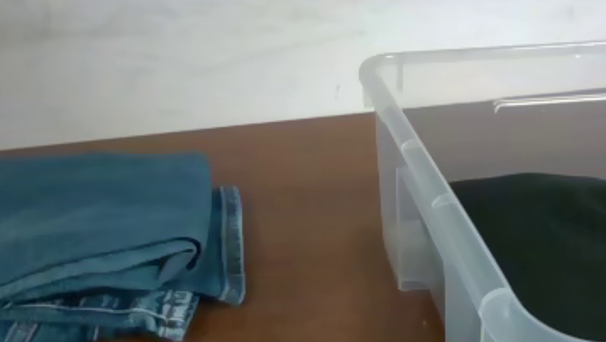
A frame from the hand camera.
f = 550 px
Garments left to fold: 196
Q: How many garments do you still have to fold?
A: I still have 196 garments to fold.
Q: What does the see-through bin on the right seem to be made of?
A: It seems to be made of plastic.
Q: Which has more distance from the camera: pixel (491, 11) or the container wall at pixel (430, 205)?
A: pixel (491, 11)
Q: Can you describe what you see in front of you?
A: Folded blue denim lies on a brown surface to the left, with a clear bin holding dark fabric to the right and a pale surface behind them.
Q: How far is pixel (330, 341) located from the container wall at pixel (430, 205)? Use inches. Round it.
A: 6
Q: What's the distance between pixel (451, 27) and pixel (334, 56)? Use inches. Round it.
A: 5
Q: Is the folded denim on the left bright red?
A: No, it's blue.
Q: Is pixel (33, 229) nearer than 19 in to the camera or not?
A: Yes
